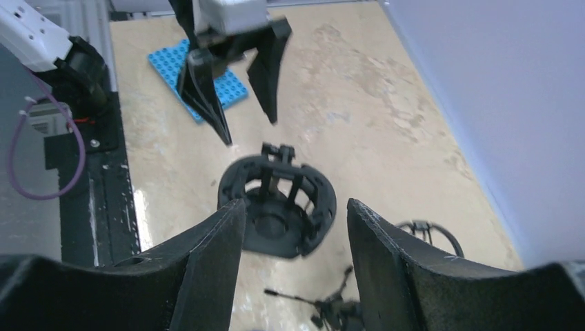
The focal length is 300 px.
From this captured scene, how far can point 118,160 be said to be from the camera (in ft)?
1.797

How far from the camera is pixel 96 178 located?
526 mm

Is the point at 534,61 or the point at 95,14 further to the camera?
the point at 95,14

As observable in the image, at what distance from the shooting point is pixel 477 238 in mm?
621

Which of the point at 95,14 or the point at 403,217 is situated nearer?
the point at 403,217

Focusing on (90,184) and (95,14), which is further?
(95,14)

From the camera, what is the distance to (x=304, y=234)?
0.275 meters

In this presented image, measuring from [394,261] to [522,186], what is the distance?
0.696 metres

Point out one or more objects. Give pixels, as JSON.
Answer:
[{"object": "ring", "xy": [279, 204]}]

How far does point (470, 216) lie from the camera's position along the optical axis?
2.097ft

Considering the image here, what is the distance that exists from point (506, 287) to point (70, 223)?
1.994 ft

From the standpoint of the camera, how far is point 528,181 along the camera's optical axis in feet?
1.980

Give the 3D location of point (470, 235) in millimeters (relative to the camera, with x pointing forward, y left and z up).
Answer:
(621, -359, -138)

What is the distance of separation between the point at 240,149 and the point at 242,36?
1.102 ft

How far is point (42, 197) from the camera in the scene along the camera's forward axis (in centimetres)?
49.2

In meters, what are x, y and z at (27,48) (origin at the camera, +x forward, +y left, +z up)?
(0.409, 0.374, 0.167)

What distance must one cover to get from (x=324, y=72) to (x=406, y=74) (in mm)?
221

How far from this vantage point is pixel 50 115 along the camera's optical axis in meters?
0.552
